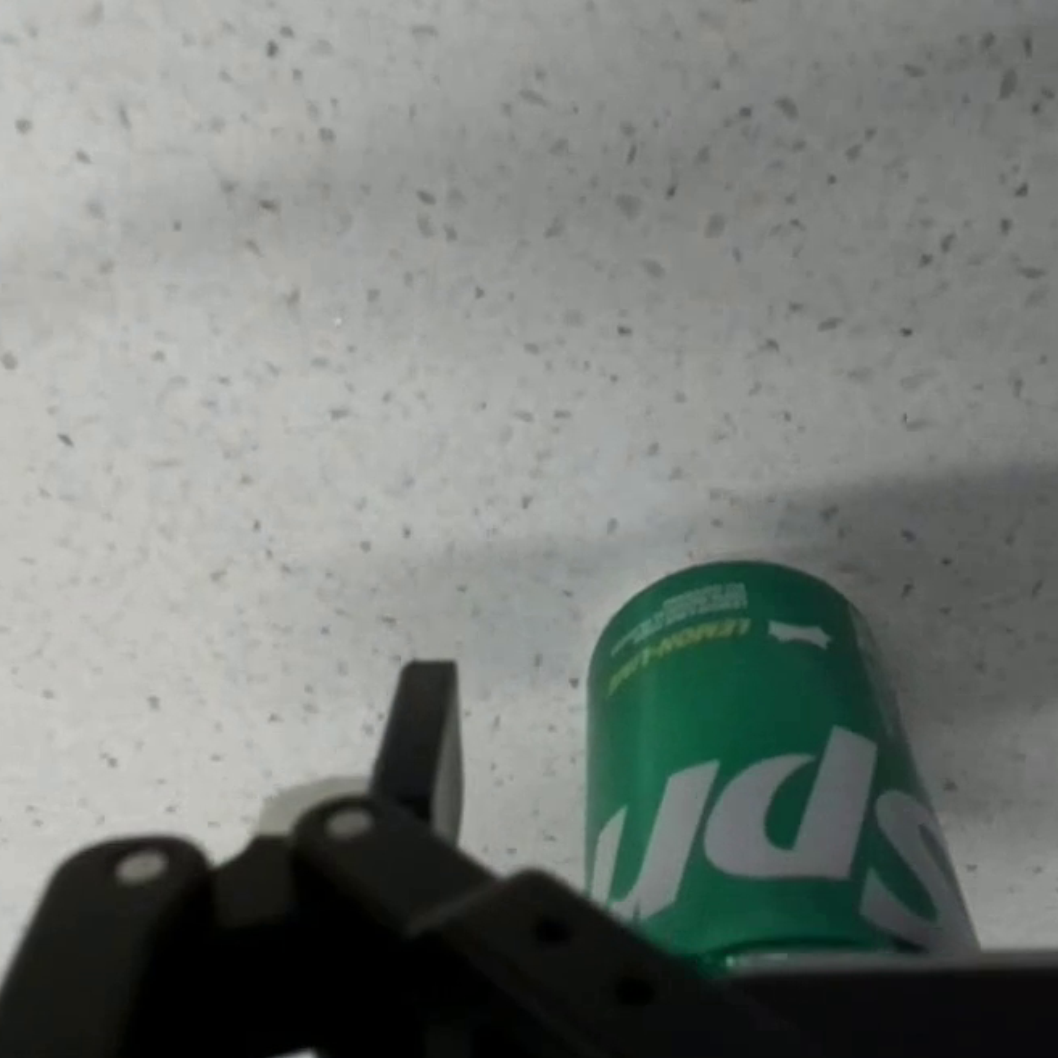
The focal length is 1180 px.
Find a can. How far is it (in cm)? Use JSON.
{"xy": [768, 859], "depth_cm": 15.5}
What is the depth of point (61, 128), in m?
0.186
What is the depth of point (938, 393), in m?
0.204
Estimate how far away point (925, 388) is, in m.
0.204
